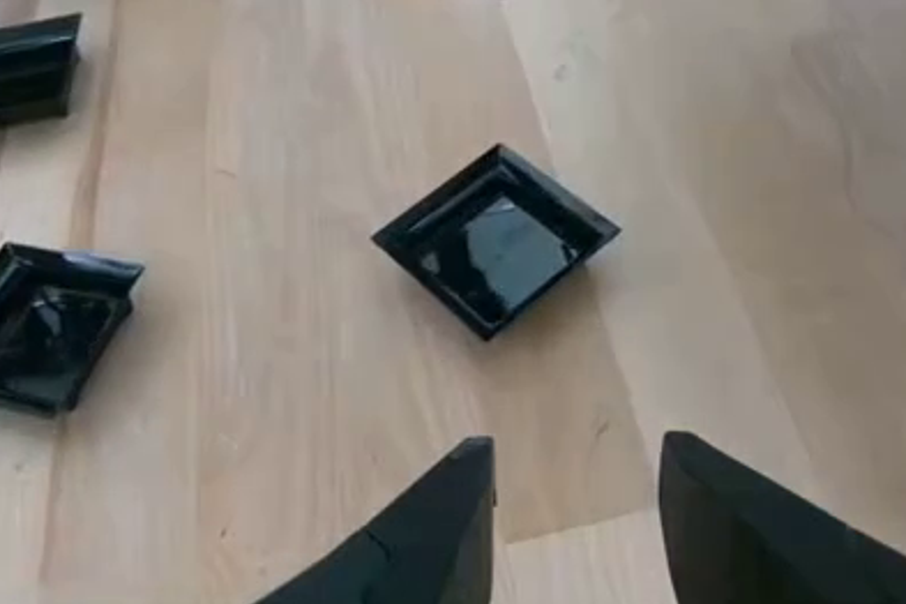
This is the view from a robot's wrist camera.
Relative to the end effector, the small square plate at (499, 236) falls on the left.
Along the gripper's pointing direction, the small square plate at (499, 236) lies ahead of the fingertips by 17.2 centimetres.
